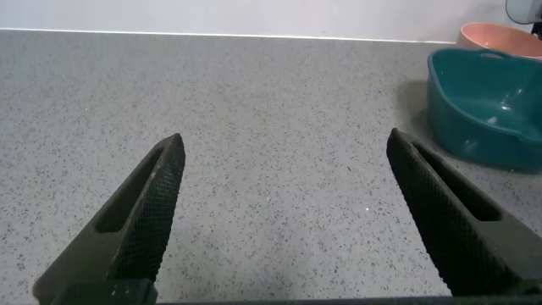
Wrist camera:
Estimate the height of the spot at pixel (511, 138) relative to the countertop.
roughly 6.2 centimetres
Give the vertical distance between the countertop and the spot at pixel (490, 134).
roughly 6.1 centimetres
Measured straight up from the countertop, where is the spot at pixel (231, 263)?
roughly 0.0 centimetres
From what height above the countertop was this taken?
roughly 26.3 centimetres
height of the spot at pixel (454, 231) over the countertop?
roughly 19.2 centimetres
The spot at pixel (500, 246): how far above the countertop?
roughly 20.1 centimetres
